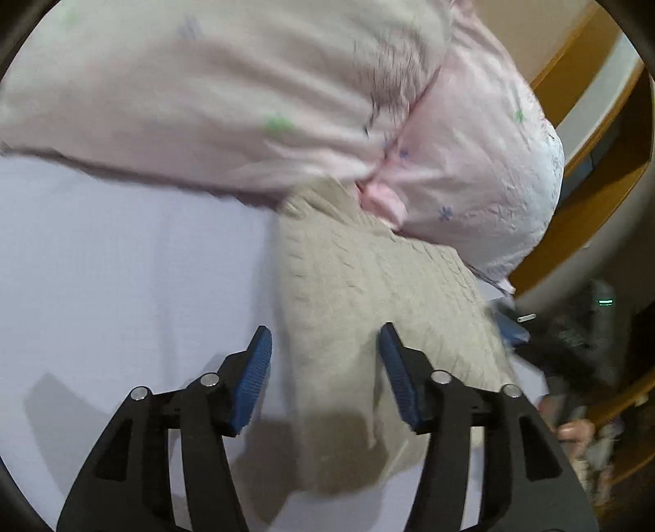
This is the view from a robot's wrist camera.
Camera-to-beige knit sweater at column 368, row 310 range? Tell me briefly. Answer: 0.143 m or so.
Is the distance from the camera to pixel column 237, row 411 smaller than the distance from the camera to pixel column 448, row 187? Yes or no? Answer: yes
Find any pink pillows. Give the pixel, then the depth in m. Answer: column 286, row 102, 0.161 m
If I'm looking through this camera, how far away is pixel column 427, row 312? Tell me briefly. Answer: It's 0.169 m away.
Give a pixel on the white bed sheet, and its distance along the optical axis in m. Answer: column 122, row 266, 0.123 m
